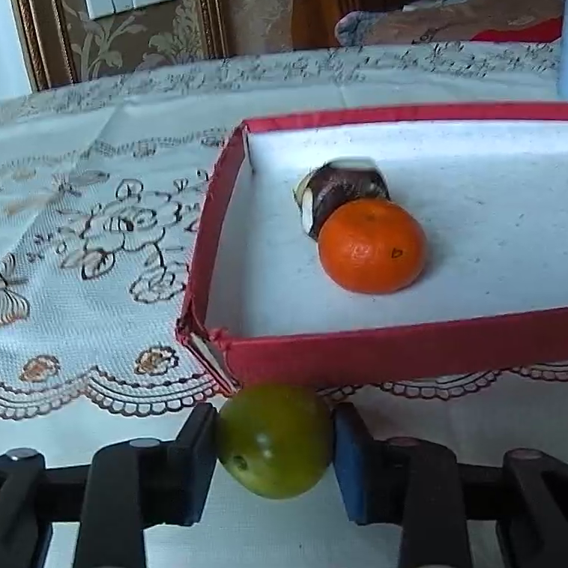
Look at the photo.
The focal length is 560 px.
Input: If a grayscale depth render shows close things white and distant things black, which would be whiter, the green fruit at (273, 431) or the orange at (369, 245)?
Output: the green fruit
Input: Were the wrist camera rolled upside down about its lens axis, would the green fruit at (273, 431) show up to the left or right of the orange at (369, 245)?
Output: right
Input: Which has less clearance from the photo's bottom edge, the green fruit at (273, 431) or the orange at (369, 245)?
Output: the green fruit
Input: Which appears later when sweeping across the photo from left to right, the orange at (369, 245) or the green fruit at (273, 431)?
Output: the orange
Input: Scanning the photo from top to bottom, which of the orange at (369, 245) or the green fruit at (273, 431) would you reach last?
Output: the green fruit
